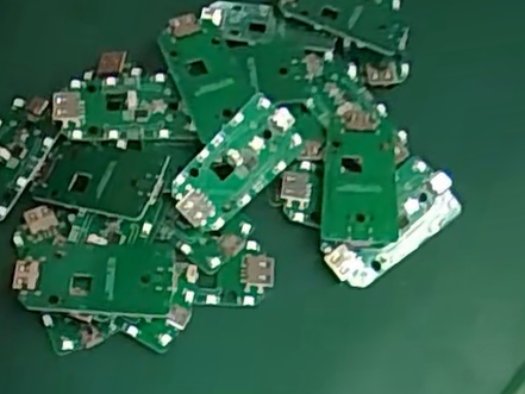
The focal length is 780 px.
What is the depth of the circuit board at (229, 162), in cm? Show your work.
Endpoints: (182, 219), (291, 113)
Physical size: about 6.5 cm
Size in pixels = sqrt((291 - 182)^2 + (219 - 113)^2) = 152 px
Depth = focal length * physical size / size in pixels = 780 * 6.5 / 152 = 33.4 cm
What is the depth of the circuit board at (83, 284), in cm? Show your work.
Endpoints: (12, 280), (175, 280)
Physical size: about 6.5 cm
Size in pixels = 175 - 12 = 163 px
Depth = focal length * physical size / size in pixels = 780 * 6.5 / 163 = 31.1 cm
